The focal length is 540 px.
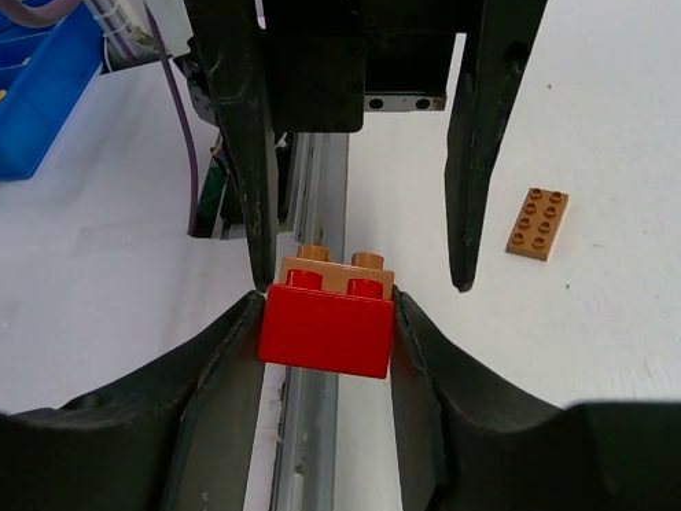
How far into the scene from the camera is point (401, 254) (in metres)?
0.46

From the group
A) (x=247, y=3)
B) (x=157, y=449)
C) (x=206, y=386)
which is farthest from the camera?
(x=247, y=3)

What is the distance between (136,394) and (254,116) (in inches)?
4.56

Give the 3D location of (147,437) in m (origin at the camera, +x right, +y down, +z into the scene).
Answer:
(-0.021, 0.020, 0.060)

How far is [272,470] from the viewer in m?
0.37

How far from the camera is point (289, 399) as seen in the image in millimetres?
404

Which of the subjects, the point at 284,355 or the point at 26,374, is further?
the point at 26,374

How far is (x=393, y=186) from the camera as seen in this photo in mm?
508

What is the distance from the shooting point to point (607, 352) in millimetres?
358

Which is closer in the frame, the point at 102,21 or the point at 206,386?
the point at 206,386

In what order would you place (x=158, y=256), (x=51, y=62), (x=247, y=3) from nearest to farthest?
(x=247, y=3) < (x=158, y=256) < (x=51, y=62)

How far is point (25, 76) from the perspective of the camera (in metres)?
0.69

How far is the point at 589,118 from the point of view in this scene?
1.595 feet

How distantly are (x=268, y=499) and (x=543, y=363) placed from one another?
207 millimetres

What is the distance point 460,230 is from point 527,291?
0.794 ft

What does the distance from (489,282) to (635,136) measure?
0.19 meters

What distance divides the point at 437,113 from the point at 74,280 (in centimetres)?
41.1

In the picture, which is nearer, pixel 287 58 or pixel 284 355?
pixel 284 355

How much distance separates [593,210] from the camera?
0.43 meters

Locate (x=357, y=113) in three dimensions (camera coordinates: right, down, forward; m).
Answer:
(0.007, -0.058, 0.218)

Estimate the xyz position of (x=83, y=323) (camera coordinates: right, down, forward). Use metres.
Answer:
(-0.244, 0.064, 0.515)

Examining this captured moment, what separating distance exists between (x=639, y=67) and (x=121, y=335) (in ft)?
1.81

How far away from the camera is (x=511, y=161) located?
48.3cm
